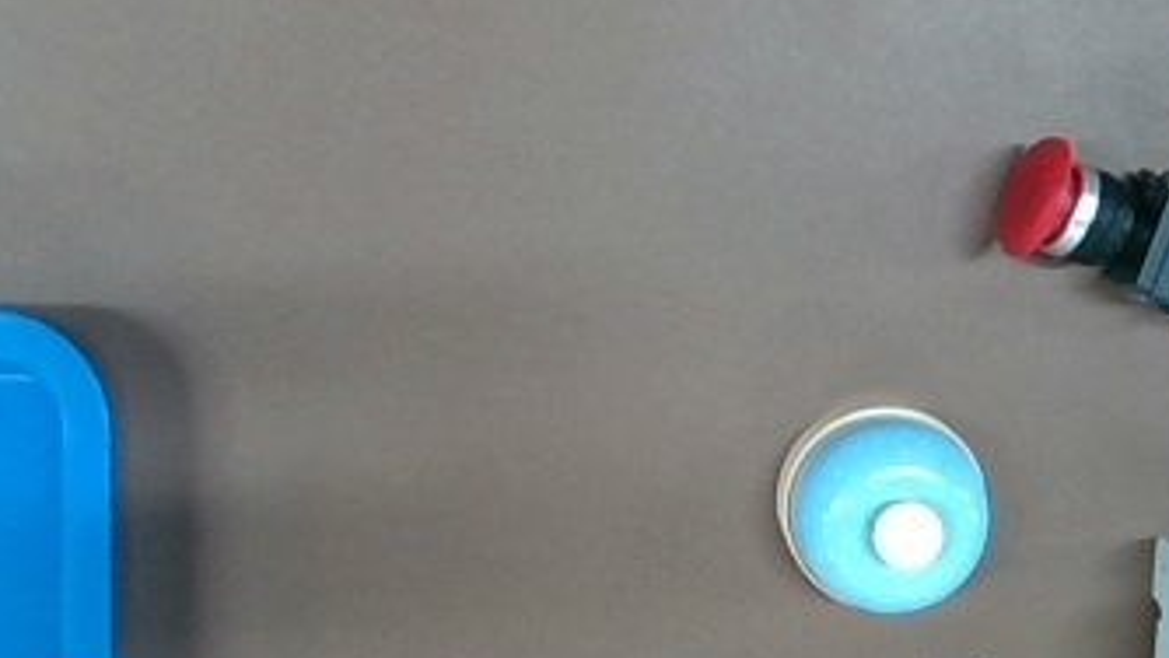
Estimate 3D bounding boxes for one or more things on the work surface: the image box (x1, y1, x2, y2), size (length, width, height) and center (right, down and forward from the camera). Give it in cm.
1. blue round cap: [780, 406, 990, 612], [5.8, 5.6, 4.4], [8.9, 5.3, 41.5] cm
2. red emergency stop button: [994, 136, 1082, 259], [3.5, 1.6, 3.4], [13.6, -4.0, 40.7] cm

